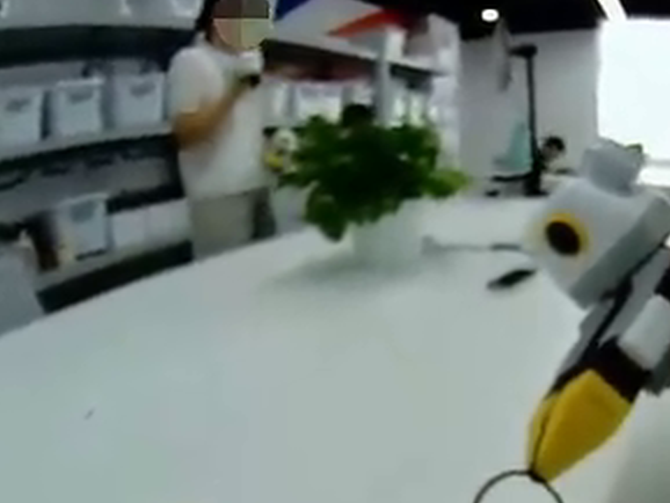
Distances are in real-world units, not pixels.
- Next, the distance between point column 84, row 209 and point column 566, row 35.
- That's roughly 16.0 feet.
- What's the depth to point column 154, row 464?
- Roughly 1.2 feet.
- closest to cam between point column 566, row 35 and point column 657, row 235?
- Going with point column 657, row 235.
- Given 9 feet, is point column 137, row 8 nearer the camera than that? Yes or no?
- yes
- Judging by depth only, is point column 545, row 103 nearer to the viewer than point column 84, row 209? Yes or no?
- no
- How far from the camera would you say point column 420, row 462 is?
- Somewhere near 1.1 feet.
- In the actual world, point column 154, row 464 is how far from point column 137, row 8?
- Estimated: 8.0 feet.
